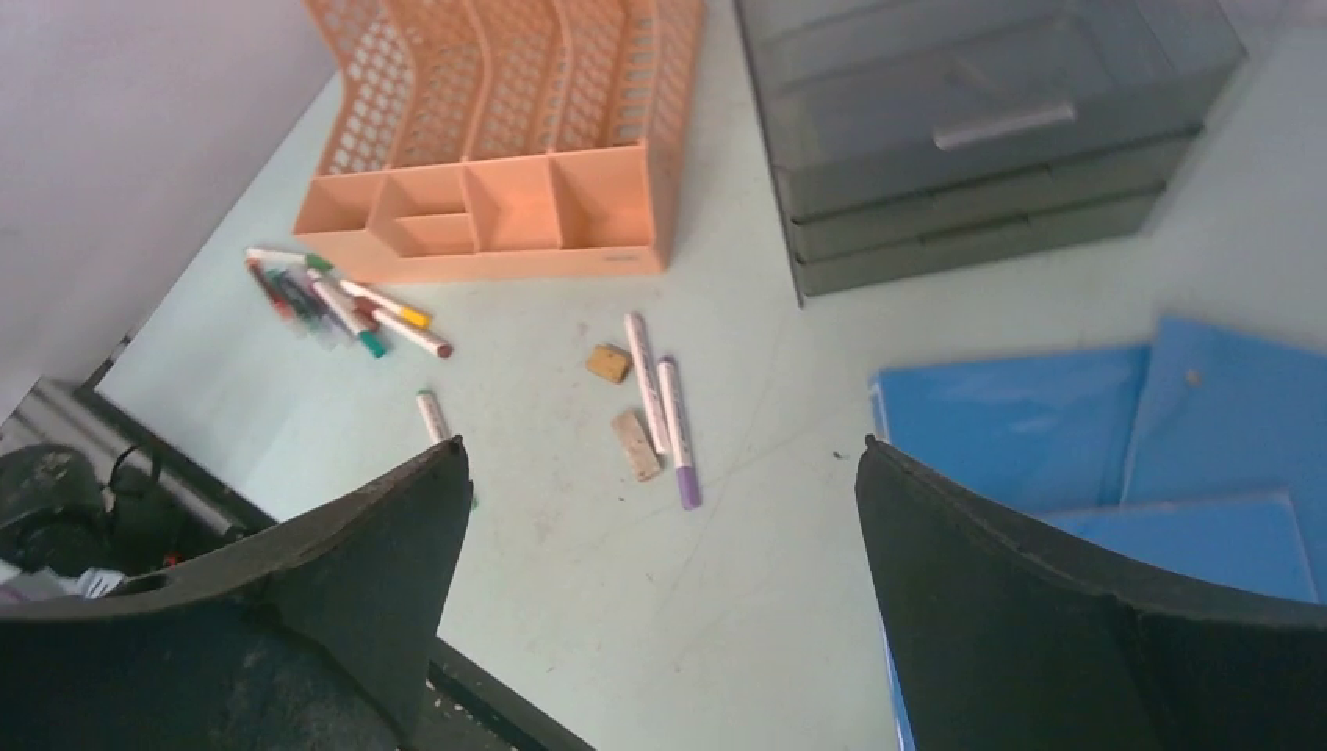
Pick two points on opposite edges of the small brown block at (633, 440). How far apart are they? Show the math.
Physical span ≈ 5.5 cm
Opposite edges: (621, 413), (650, 476)
Span in pixels = √((650 - 621)² + (476 - 413)²) = 69 px
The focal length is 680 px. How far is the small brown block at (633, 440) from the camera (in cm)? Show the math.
Distance from the camera = focal length × physical span / span in pixels = 680 × 5.5 / 69 = 54.2 cm
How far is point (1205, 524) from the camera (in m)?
0.377
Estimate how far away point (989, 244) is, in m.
0.470
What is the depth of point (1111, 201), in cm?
43.2
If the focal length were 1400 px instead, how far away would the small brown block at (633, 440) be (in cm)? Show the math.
Distance from the camera = focal length × physical span / span in pixels = 1400 × 5.5 / 69 = 111.6 cm
